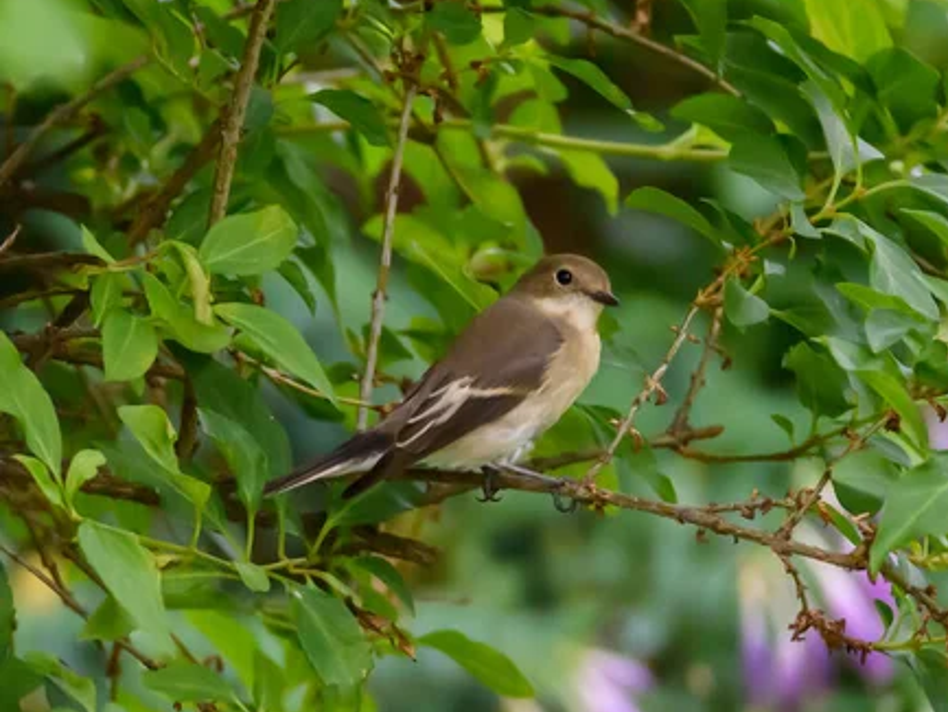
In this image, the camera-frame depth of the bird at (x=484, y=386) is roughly 92.1 centimetres.
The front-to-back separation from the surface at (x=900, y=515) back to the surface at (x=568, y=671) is 69.2 centimetres.
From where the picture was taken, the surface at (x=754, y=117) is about 72.9 centimetres away.
